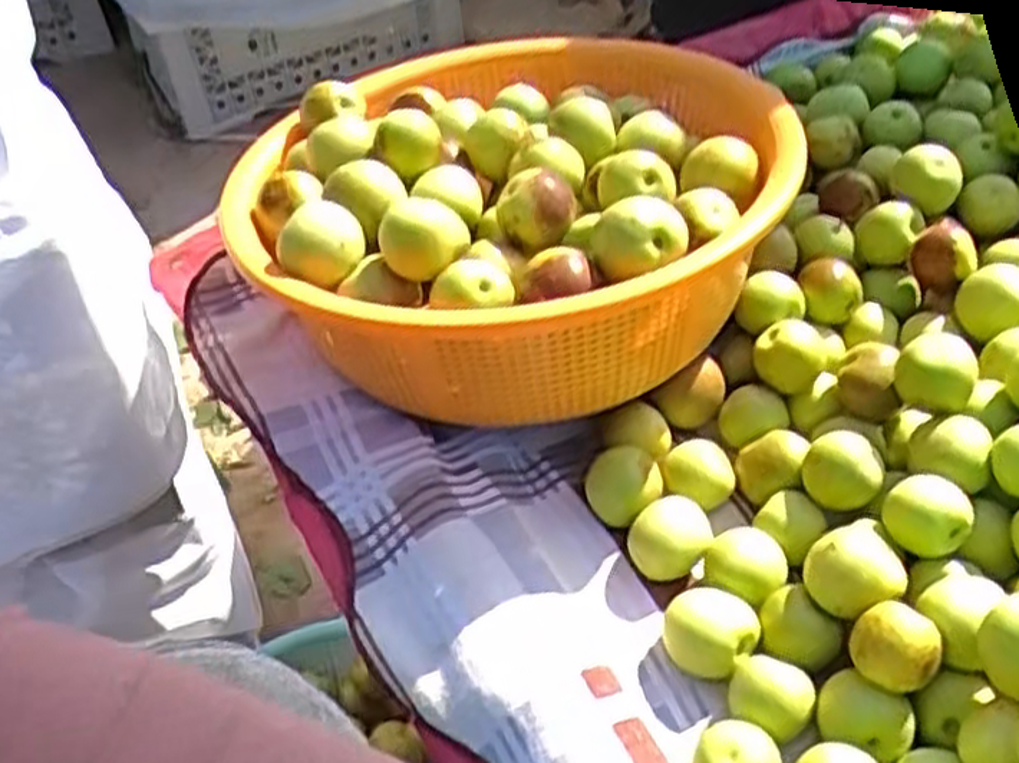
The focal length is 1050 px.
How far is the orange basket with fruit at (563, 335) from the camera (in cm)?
51.4
